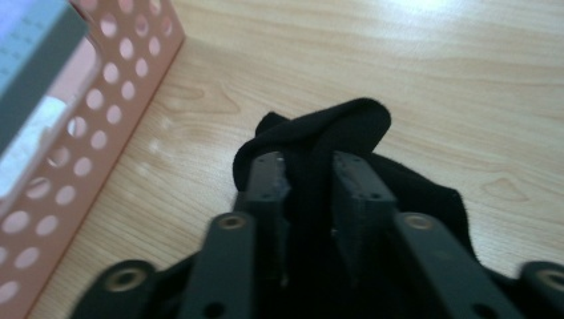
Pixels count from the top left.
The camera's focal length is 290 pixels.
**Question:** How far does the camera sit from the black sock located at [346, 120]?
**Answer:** Approximately 12.0 centimeters

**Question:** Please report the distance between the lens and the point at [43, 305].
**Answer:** Approximately 14.3 centimeters

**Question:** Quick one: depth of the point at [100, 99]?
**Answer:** Approximately 13.6 centimeters

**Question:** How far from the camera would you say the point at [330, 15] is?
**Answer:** Approximately 18.8 centimeters

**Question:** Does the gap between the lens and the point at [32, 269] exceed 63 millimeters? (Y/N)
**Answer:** Y

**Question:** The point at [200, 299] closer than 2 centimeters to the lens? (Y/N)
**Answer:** N

